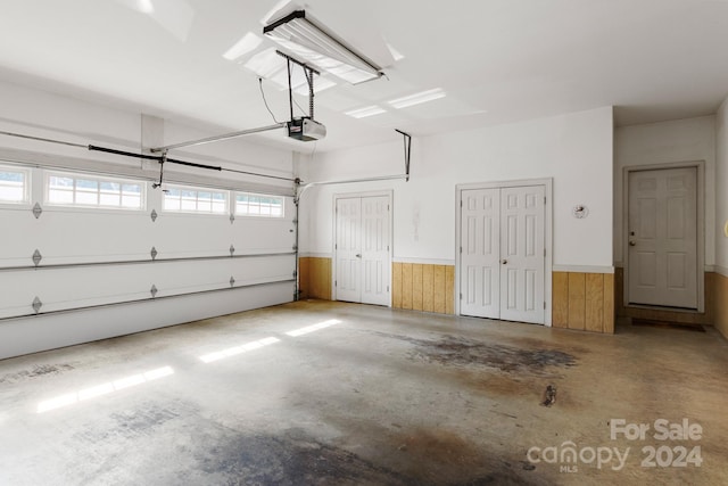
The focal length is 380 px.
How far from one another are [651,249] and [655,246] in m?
0.08

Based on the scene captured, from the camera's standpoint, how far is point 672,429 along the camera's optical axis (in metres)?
2.58

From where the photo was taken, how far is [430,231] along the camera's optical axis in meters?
6.41

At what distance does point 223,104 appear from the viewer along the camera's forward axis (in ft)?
15.7

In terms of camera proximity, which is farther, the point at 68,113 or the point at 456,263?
the point at 456,263

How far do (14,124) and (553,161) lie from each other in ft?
21.4

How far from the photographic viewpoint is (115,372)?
363cm

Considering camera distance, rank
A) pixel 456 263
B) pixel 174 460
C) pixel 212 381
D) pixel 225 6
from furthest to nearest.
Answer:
pixel 456 263, pixel 212 381, pixel 225 6, pixel 174 460

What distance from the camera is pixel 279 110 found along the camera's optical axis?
16.5 ft

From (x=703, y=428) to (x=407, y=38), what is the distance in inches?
143

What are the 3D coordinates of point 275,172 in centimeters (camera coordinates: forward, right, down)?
(715, -166, -133)

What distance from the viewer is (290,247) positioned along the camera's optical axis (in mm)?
7477

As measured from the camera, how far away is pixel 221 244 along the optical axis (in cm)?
618

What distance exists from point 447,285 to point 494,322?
0.95 metres

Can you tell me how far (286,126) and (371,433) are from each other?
2925mm

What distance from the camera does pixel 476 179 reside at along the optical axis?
5.96 metres

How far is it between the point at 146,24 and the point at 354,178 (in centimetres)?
454

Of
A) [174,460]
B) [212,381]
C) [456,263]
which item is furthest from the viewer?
[456,263]

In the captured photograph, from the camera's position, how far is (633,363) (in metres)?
3.91

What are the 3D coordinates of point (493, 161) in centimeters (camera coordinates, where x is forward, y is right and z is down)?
(582, 198, -125)

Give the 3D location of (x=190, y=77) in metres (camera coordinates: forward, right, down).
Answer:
(4.01, -1.83, -1.74)

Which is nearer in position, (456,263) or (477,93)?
(477,93)
